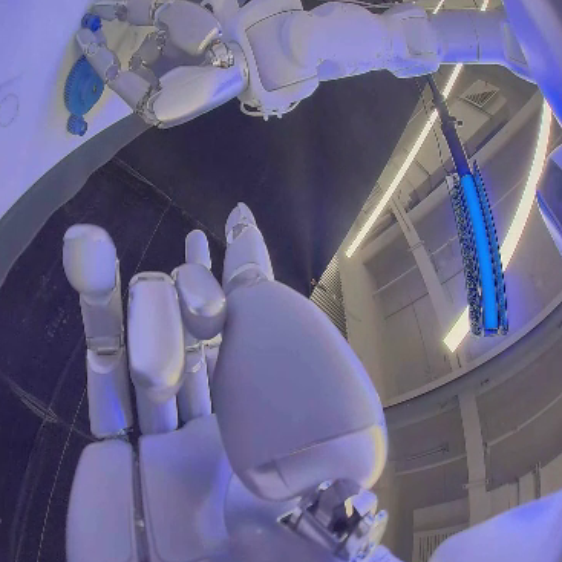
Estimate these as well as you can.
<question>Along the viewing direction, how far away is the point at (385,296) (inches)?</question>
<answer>The point at (385,296) sits about 110.7 inches away.</answer>
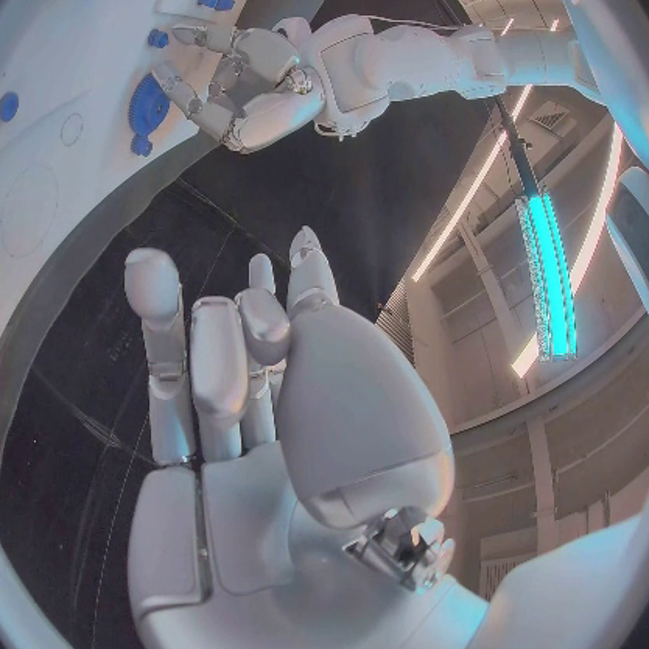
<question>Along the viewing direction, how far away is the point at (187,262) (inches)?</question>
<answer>The point at (187,262) sits about 28.0 inches away.</answer>
